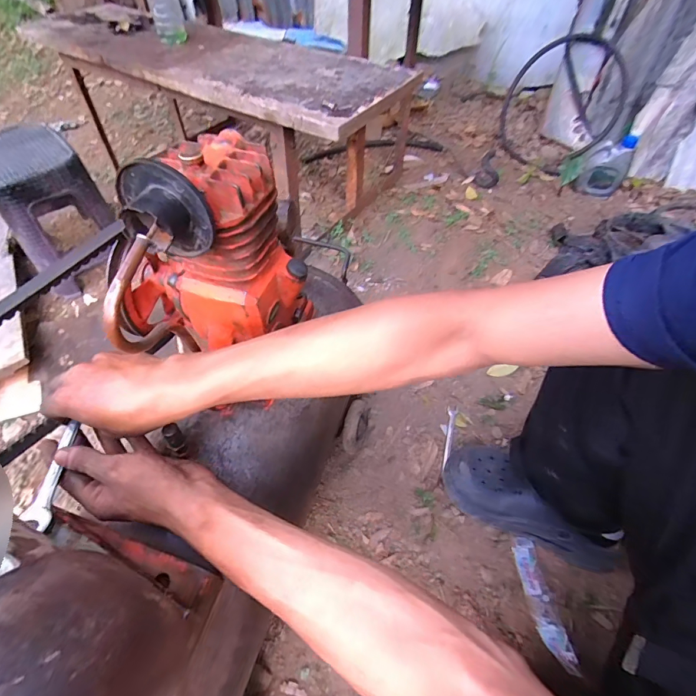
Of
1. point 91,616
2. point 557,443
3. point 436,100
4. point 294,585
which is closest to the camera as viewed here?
point 91,616

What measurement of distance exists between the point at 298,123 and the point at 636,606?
79.1cm

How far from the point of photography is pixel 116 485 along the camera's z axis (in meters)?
0.303

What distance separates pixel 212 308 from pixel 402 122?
1.484 metres

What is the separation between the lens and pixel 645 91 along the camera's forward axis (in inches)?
49.51

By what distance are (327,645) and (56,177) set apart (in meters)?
0.967

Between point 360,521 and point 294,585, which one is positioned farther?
point 360,521

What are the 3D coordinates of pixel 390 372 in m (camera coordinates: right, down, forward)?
(0.034, 0.019, 0.317)

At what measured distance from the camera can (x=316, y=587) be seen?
29.1 cm

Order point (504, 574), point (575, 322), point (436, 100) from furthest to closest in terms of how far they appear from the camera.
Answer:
point (436, 100) > point (504, 574) > point (575, 322)

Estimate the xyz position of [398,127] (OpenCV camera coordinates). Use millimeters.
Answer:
(200, -884, 1527)

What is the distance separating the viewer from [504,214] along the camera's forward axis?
46.75 inches

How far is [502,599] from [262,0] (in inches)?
104.71

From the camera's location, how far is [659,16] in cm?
113.6

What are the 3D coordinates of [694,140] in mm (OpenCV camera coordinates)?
(1004, -605, 1154)

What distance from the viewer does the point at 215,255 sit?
1.102 ft

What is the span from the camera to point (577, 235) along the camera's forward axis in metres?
1.094

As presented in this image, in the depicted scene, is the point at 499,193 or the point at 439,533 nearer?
the point at 439,533

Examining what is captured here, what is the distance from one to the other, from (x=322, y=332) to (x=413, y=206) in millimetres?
1013

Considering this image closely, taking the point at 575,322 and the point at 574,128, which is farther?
the point at 574,128

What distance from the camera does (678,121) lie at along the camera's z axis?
117.0 centimetres

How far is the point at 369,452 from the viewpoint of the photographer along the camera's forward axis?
725 millimetres

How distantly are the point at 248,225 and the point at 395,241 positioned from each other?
0.840 m
